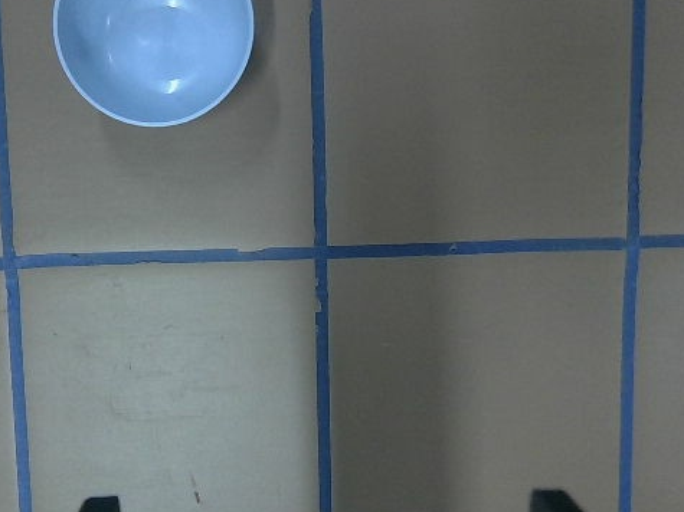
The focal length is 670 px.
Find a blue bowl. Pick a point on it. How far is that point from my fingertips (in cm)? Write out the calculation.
Where the fingertips would meet: at (320, 507), depth ~ 16.0 cm
Blue bowl: at (154, 6), depth ~ 49.3 cm
Ahead = object depth - fingertip depth = 49.3 - 16.0 = 33.3 cm
Right of the fingertips ~ -9.7 cm
Down from the fingertips ~ -25.1 cm
Straight-line distance = sqrt(ahead**2 + right**2 + down**2) = sqrt(33.3**2 + (-9.7)**2 + (-25.1)**2) = 42.8 cm
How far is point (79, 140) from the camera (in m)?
0.515
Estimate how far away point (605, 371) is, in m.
0.528
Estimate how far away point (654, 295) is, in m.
0.522
